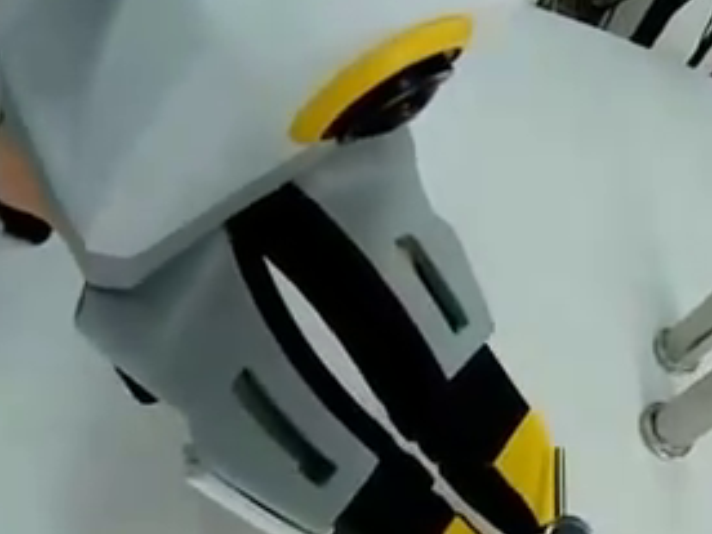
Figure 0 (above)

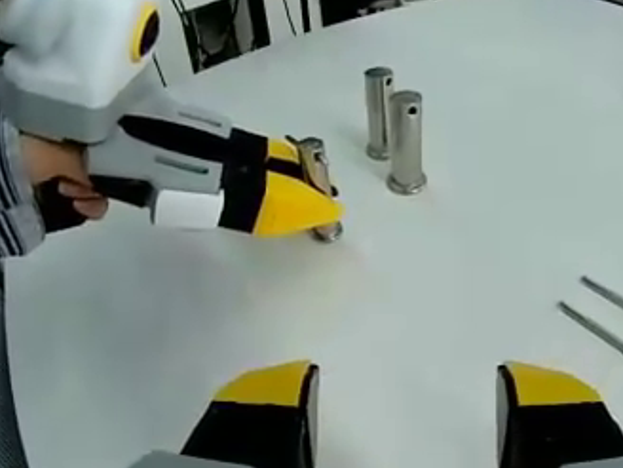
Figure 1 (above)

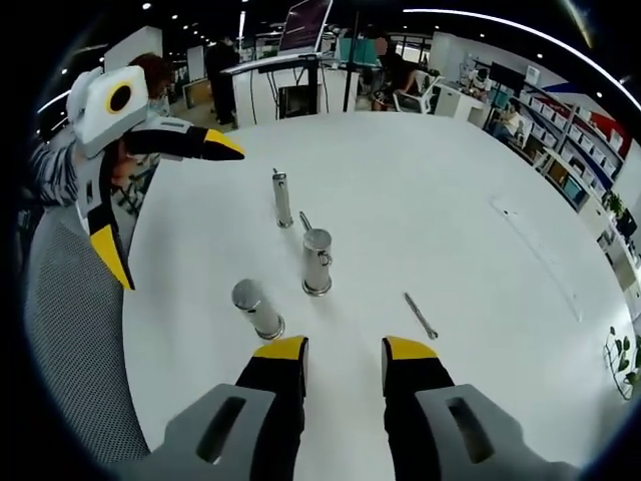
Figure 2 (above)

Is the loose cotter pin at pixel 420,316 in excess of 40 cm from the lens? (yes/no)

no

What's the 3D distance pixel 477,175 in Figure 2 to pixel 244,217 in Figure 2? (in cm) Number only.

44.0

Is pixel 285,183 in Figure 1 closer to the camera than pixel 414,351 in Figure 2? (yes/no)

no

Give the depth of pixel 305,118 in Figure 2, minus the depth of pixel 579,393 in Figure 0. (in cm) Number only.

26.2

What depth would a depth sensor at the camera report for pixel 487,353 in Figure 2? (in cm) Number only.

14.5

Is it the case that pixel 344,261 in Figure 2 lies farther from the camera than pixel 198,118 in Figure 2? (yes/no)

no

